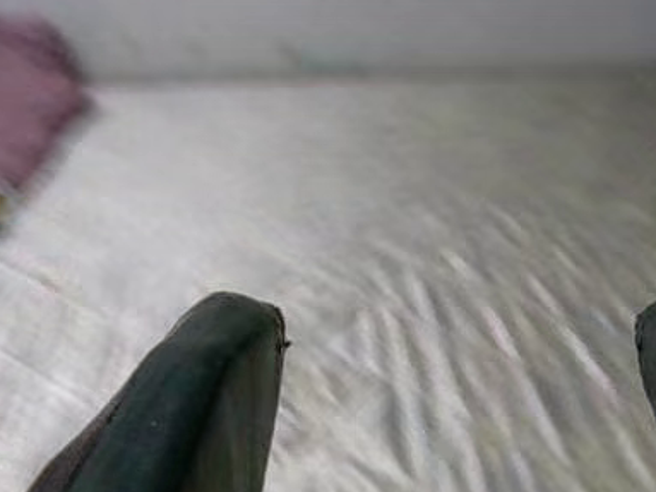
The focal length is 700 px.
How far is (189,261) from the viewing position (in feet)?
2.73

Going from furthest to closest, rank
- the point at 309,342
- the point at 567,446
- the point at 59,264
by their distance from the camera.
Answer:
the point at 59,264, the point at 309,342, the point at 567,446

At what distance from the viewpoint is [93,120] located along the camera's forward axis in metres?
1.23

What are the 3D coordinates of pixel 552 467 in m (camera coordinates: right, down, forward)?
(0.181, 0.178, 0.539)

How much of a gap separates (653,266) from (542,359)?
0.766ft

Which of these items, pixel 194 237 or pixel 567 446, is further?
pixel 194 237

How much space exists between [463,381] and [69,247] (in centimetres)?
50.9

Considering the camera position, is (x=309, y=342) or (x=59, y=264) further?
(x=59, y=264)

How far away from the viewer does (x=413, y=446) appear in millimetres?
569

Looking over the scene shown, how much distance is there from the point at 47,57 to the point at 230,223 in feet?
1.94

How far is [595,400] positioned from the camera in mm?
600

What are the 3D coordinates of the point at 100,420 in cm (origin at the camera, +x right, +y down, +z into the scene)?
(-2.3, 1.8, 7.3)

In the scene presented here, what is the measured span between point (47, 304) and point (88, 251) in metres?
0.11

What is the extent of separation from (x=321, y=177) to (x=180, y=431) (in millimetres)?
948

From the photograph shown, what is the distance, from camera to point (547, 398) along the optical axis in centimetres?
60.6

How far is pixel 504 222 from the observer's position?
878mm

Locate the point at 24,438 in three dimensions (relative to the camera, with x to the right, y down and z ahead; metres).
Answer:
(-0.251, 0.161, 0.612)

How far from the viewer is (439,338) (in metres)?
0.69

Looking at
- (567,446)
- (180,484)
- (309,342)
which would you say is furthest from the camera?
(309,342)

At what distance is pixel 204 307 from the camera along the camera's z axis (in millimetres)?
92

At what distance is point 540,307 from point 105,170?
2.173ft

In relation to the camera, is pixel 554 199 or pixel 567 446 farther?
pixel 554 199

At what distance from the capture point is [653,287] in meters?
0.74
